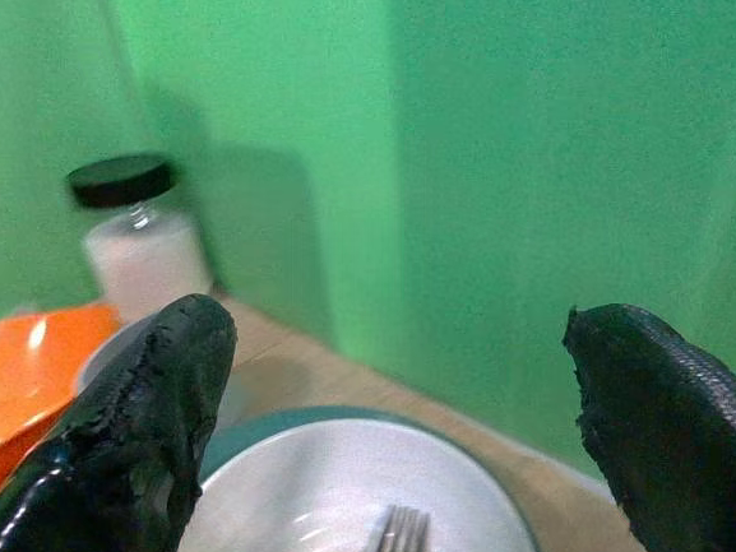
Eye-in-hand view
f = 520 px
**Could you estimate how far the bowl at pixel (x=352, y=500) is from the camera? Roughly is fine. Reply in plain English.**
The depth is 27 cm.

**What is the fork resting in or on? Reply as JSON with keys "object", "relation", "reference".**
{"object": "fork", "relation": "on", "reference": "white round dish"}

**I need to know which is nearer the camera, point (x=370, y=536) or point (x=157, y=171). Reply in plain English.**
Point (x=370, y=536) is nearer.

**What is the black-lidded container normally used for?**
It is normally used for storing things, such as food or powder.

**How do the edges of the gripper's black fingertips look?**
ragged and torn

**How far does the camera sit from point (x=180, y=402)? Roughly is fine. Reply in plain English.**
Roughly 7 cm from the viewpoint.

